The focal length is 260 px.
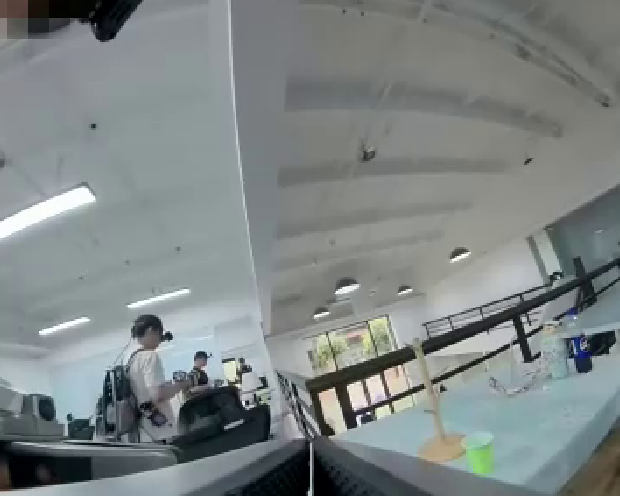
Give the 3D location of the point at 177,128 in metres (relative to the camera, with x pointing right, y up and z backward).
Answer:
(-1.483, 1.408, -2.852)

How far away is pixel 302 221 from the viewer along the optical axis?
5.401 metres

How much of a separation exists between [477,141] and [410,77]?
236.5 cm

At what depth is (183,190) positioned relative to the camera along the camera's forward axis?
3667mm

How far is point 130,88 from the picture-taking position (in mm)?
2237

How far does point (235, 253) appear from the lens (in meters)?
5.563

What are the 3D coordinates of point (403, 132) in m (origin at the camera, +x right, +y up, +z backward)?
(1.445, 1.862, -4.049)

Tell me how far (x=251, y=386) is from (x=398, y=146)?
13.749 feet

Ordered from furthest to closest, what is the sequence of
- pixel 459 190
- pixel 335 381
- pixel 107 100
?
pixel 459 190 > pixel 107 100 > pixel 335 381

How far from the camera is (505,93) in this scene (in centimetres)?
338.5

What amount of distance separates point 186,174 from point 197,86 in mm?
1254

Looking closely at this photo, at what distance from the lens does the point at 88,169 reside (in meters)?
2.731

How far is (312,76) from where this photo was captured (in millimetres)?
2802

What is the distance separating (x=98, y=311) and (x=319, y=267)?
5.682 m

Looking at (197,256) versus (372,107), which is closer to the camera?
(372,107)

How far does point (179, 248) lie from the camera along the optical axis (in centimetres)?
475.9

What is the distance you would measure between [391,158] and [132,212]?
4.247m

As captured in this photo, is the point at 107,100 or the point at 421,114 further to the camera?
the point at 421,114

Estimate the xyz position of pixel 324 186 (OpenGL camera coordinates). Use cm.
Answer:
(25.6, 107.3, -467.9)

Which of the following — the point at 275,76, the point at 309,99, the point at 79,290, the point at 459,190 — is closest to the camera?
the point at 275,76

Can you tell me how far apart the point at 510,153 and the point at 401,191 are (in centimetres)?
261.1

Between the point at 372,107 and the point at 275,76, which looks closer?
the point at 275,76

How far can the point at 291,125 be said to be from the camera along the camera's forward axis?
340.1 cm
